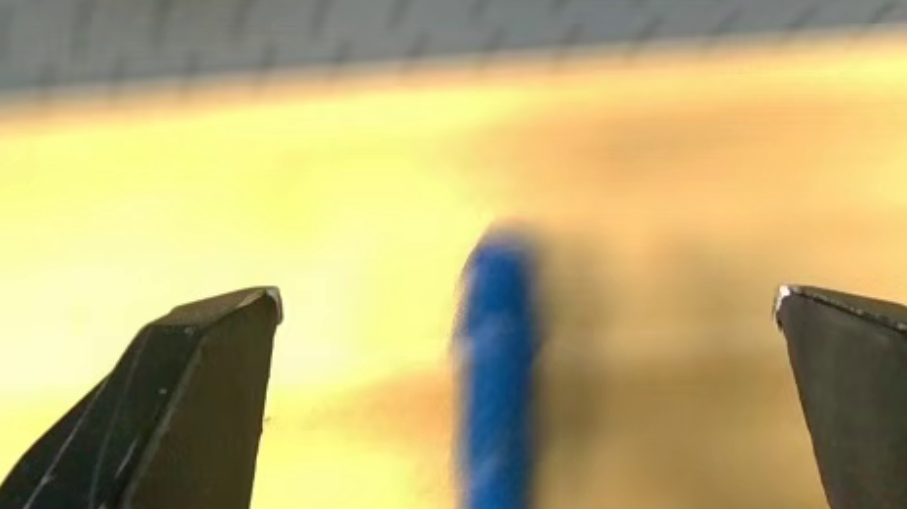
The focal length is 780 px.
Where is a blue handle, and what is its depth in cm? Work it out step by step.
Position in the image: (496, 433)
Endpoints: (458, 426), (533, 427)
Apparent span = sqrt((533 - 458)^2 + (427 - 426)^2) = 75 px
Actual span ≈ 1.9 cm
Depth = focal length * actual span / apparent span = 780 * 1.9 / 75 = 19.8 cm
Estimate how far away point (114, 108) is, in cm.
27.1
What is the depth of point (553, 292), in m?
0.220
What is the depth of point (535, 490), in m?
0.192
